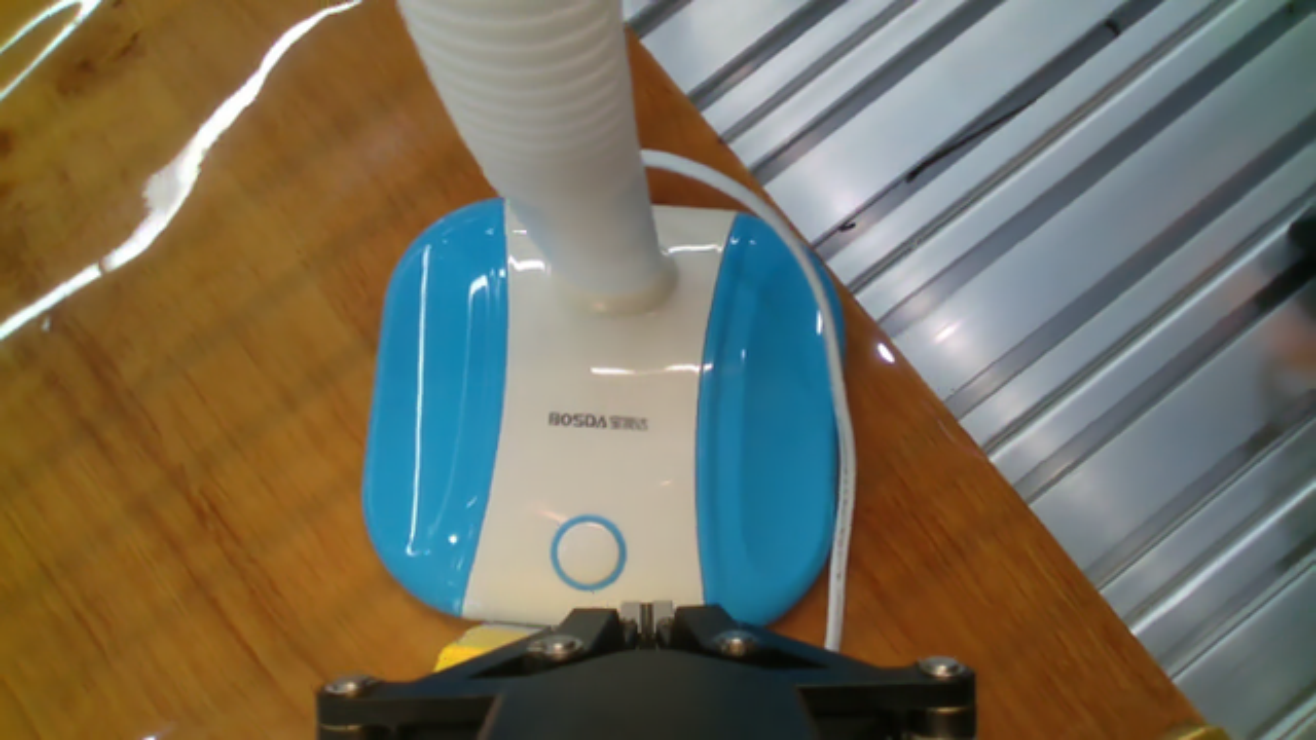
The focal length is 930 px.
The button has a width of twenty-five millimetres.
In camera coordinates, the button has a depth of three hundred twenty-three millimetres.
